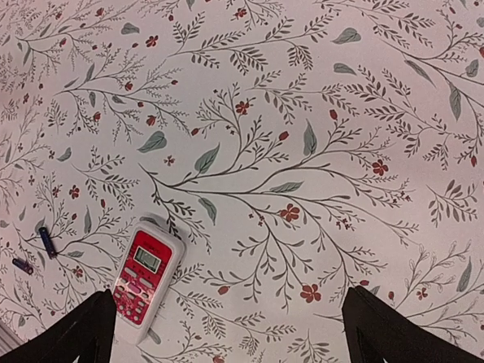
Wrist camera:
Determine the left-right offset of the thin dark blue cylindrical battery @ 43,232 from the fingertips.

23.2cm left

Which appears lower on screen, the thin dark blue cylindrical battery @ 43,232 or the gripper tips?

the gripper tips

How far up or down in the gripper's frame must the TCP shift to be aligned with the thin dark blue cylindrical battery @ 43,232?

11.4cm down

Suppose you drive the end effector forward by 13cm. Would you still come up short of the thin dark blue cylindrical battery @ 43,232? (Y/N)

Y

